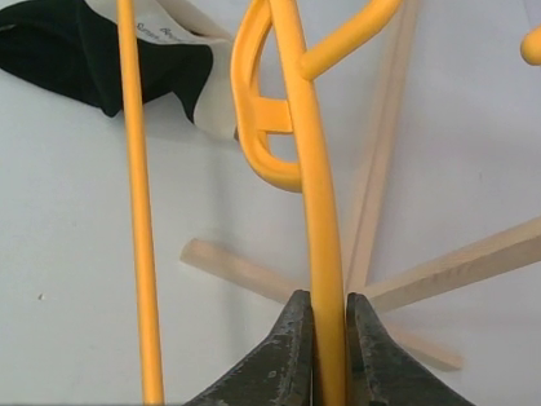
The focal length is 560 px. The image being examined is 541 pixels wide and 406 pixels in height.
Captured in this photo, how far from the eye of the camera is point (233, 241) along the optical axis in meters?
0.457

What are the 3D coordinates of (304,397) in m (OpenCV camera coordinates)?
(0.005, 0.028, 0.080)

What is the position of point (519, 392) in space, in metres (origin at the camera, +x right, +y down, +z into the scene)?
(0.258, 0.196, 0.538)

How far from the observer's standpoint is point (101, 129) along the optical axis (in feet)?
1.453

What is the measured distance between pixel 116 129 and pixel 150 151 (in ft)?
0.096

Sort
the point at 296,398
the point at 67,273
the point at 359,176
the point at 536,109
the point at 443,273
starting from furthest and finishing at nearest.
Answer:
the point at 536,109, the point at 359,176, the point at 67,273, the point at 443,273, the point at 296,398

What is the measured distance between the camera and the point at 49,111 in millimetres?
431

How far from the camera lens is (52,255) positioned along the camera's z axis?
15.54 inches

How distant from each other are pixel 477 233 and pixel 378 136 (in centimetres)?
16.0

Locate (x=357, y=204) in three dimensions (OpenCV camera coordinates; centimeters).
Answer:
(8.3, 0.2, 52.1)

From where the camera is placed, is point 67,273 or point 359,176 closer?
point 67,273

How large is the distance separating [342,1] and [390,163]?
0.194 metres

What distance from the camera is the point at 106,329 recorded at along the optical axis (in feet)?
1.285

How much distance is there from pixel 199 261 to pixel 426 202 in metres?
0.265

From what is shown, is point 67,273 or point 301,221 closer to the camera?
point 67,273

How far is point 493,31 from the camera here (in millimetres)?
745

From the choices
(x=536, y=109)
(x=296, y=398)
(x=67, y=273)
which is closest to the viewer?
(x=296, y=398)

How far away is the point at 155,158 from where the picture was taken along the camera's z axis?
0.454m

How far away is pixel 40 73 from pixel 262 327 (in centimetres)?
24.7

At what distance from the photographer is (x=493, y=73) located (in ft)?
2.337

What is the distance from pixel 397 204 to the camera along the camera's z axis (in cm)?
55.2

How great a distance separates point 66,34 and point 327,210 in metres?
0.344

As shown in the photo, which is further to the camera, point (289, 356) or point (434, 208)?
point (434, 208)
